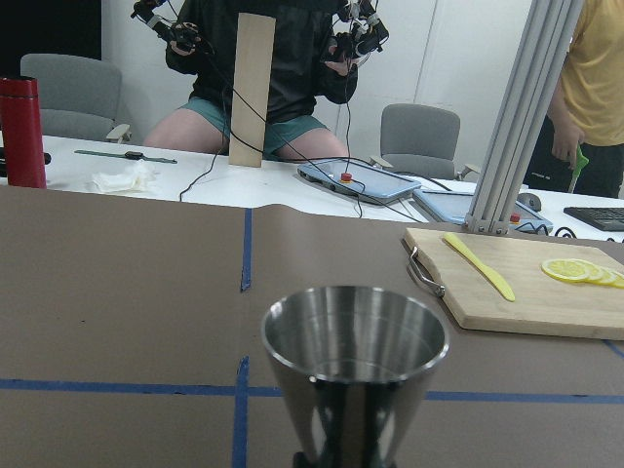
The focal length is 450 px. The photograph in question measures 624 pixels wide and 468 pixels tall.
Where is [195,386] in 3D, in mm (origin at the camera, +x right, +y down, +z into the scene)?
(-92, 118, 357)

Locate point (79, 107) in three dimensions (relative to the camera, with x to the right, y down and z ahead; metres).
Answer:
(-1.092, -0.604, 2.121)

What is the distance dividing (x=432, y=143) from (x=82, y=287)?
2.146 meters

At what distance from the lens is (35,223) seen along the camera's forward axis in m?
0.570

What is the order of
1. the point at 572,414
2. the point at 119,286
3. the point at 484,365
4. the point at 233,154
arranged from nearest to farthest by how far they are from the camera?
1. the point at 572,414
2. the point at 484,365
3. the point at 119,286
4. the point at 233,154

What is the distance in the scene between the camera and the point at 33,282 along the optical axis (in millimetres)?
455

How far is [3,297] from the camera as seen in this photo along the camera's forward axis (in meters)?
0.424

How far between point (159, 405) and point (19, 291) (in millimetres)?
212

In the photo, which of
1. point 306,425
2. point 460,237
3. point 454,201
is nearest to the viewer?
point 306,425

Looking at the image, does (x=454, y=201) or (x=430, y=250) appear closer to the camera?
(x=430, y=250)

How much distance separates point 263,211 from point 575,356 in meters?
0.456

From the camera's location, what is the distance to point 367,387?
4.56 inches

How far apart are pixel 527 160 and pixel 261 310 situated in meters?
0.500

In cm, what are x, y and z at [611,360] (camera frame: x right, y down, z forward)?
(31.2, 12.9, 47.1)

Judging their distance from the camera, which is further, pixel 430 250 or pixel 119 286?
pixel 430 250

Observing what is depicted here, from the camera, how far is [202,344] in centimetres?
40.5

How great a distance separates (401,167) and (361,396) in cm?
224.1

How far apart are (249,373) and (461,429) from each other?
0.176 meters

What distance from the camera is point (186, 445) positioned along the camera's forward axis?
307 millimetres

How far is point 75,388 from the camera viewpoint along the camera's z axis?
0.338 meters

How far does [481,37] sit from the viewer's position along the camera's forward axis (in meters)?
2.511

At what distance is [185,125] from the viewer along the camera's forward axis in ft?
4.638

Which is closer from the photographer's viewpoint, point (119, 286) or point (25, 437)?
point (25, 437)
